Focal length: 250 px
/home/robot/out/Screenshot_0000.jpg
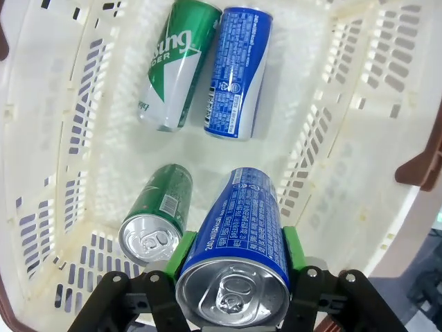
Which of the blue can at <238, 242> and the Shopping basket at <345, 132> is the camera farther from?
The Shopping basket is farther.
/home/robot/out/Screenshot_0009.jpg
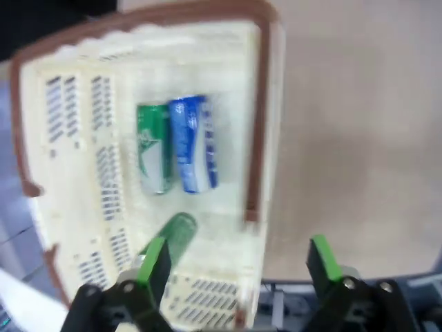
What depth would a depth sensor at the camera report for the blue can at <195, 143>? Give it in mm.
Estimated at 314 mm.
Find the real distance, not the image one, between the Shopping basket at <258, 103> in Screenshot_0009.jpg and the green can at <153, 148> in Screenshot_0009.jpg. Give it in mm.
It's about 224 mm.
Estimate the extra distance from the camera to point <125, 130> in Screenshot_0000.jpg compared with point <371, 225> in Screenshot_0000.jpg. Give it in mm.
152 mm, approximately.
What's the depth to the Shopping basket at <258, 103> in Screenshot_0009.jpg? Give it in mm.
I'd estimate 137 mm.
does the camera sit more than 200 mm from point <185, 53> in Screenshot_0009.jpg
Yes.
